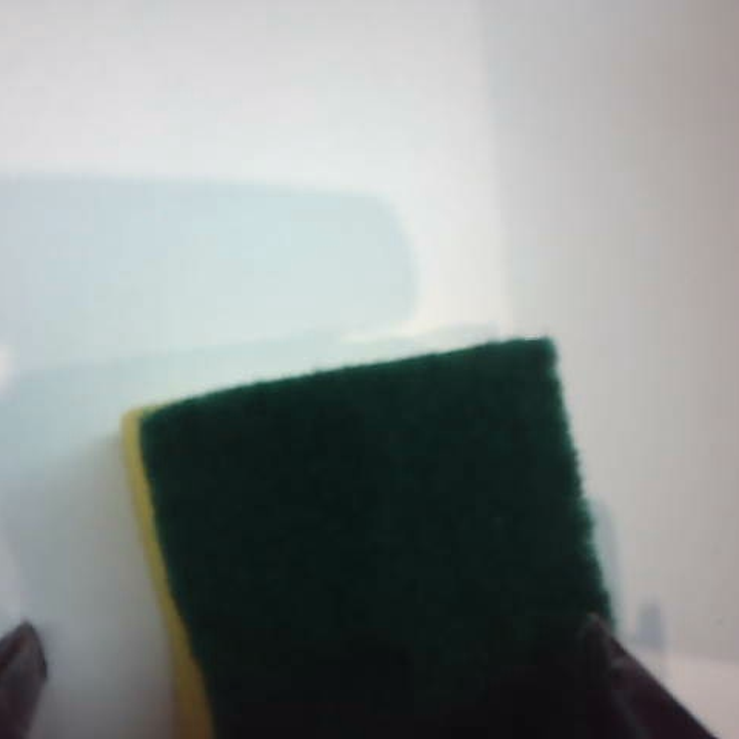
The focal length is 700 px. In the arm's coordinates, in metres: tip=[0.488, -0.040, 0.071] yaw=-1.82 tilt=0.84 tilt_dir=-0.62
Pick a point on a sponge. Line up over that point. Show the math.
Sponge: at (365, 539)
Spot straight below the gripper: (309, 651)
Offset right in the image ~ 0.006 m
Offset up in the image ~ 0.015 m
Image right, in the arm's axes = (cos(yaw), sin(yaw)) = (cos(-1.82), sin(-1.82)) = (-0.247, -0.969)
Image up, in the arm's axes = (-sin(yaw), cos(yaw)) = (0.969, -0.247)
Move = offset right * image right + offset up * image up = 0.006 * (-0.247, -0.969) + 0.015 * (0.969, -0.247) = (0.013, -0.010) m
Goal = tip + move = (0.488, -0.040) + (0.013, -0.010) = (0.501, -0.050) m
Distance to move = sqrt(0.013**2 + (-0.010)**2) = 0.016 m
Lined up before the move (within 0.02 m)? 0.016 < 0.02, so yes
